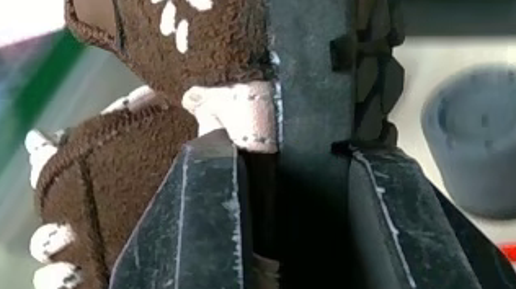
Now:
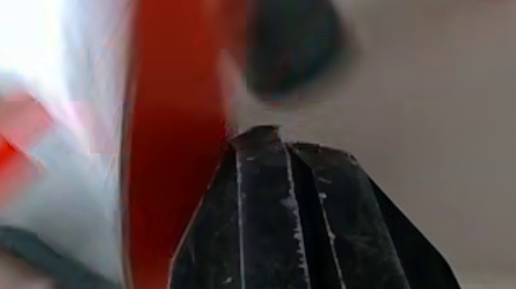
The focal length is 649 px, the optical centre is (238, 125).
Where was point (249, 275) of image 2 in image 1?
on the gripper
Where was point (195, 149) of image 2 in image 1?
moved
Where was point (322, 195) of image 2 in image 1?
on the gripper
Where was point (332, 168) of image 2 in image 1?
on the gripper
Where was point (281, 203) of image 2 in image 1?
on the gripper
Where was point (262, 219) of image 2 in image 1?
on the gripper
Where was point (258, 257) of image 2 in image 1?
on the gripper
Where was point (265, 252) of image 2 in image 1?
on the gripper
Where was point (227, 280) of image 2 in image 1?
on the gripper
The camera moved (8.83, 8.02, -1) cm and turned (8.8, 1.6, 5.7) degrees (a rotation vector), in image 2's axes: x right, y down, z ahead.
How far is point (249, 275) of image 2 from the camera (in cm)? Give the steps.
In image 1: it moves with the camera, so can't triangulate
Depth by eye ≈ 6.3 cm
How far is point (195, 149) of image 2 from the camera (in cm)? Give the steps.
In image 1: it moved, so can't triangulate
Depth by eye ≈ 9.2 cm
